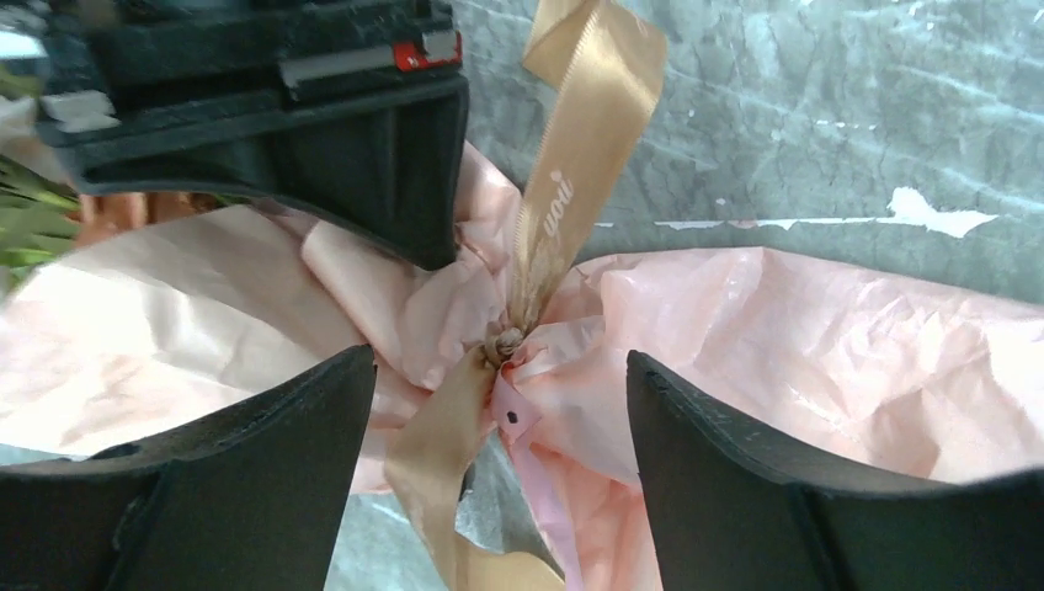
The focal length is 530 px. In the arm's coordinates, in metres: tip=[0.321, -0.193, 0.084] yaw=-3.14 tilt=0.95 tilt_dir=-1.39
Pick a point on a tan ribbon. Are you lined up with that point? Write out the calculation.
Tan ribbon: pixel (596, 49)
Spot straight below the gripper: (523, 354)
Offset right in the image ≈ 0.026 m
Offset up in the image ≈ 0.086 m
Image right, in the arm's axes = (cos(yaw), sin(yaw)) = (cos(-3.14), sin(-3.14)) = (-1.000, -0.002)
Image up, in the arm's axes = (-sin(yaw), cos(yaw)) = (0.002, -1.000)
Move = offset right × image right + offset up × image up = 0.026 × (-1.000, -0.002) + 0.086 × (0.002, -1.000) = (-0.026, -0.086) m
Target = tip + move = (0.321, -0.193) + (-0.026, -0.086) = (0.295, -0.279) m
Distance to move = √((-0.026)² + (-0.086)²) = 0.090 m
Lined up (within 0.02 m)? 0.090 ≥ 0.02, so no
